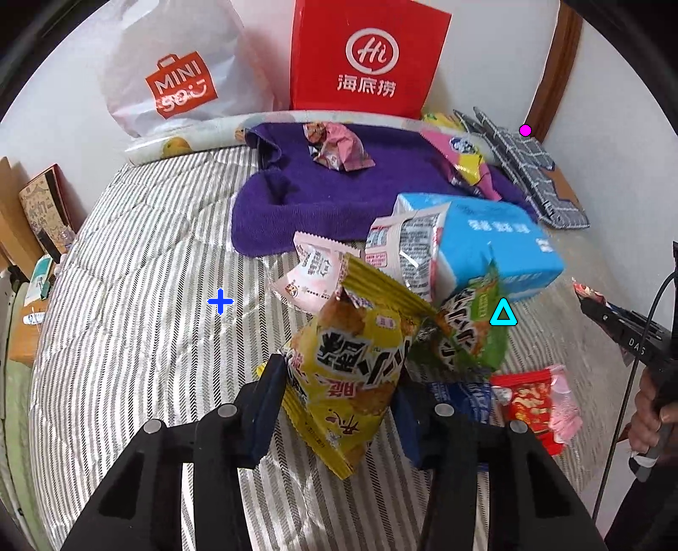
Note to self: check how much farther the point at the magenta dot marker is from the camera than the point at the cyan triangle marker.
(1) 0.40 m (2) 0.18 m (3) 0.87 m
(1) 0.40 m
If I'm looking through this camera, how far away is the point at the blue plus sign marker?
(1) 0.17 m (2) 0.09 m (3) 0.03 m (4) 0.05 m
(1) 0.17 m
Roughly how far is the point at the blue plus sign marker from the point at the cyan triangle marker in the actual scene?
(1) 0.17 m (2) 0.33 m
(1) 0.17 m
